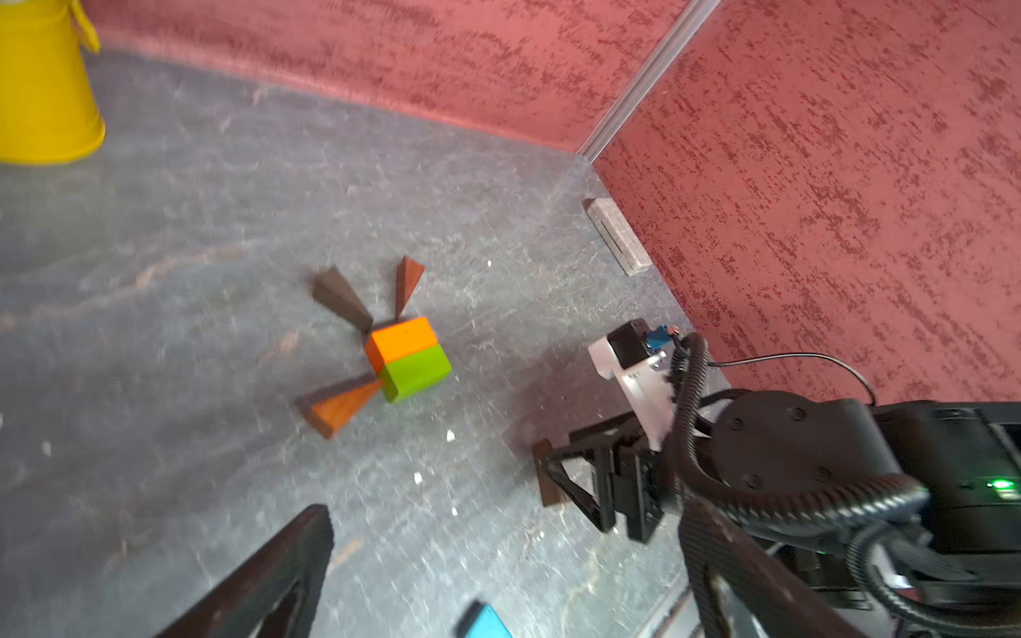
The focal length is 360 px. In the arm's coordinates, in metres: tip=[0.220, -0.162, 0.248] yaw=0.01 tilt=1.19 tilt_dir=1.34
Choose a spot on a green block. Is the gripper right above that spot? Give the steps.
Green block: pixel (416, 370)
Where the gripper would land: (340, 580)
Gap right in the image ≈ 0.023 m
Gap up in the image ≈ 0.153 m
Image right, in the arm's axes = (cos(yaw), sin(yaw)) = (cos(0.01), sin(0.01)) = (1.000, 0.010)
Image up, in the arm's axes = (-sin(yaw), cos(yaw)) = (-0.010, 1.000)
Move = gap right × image right + gap up × image up = 0.023 × (1.000, 0.010) + 0.153 × (-0.010, 1.000) = (0.021, 0.153) m
Target = tip + move = (0.220, -0.162) + (0.021, 0.153) = (0.241, -0.009) m
Distance to move = √(0.021² + 0.153²) = 0.154 m
Lined up (within 0.02 m)? 0.154 ≥ 0.02, so no
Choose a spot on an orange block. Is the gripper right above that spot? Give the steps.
Orange block: pixel (402, 340)
Where the gripper would land: (340, 580)
Gap right in the image ≈ 0.004 m
Gap up in the image ≈ 0.178 m
Image right, in the arm's axes = (cos(yaw), sin(yaw)) = (cos(0.01), sin(0.01)) = (1.000, 0.010)
Image up, in the arm's axes = (-sin(yaw), cos(yaw)) = (-0.010, 1.000)
Move = gap right × image right + gap up × image up = 0.004 × (1.000, 0.010) + 0.178 × (-0.010, 1.000) = (0.002, 0.178) m
Target = tip + move = (0.220, -0.162) + (0.002, 0.178) = (0.222, 0.016) m
Distance to move = √(0.002² + 0.178²) = 0.178 m
Lined up (within 0.02 m)? 0.178 ≥ 0.02, so no
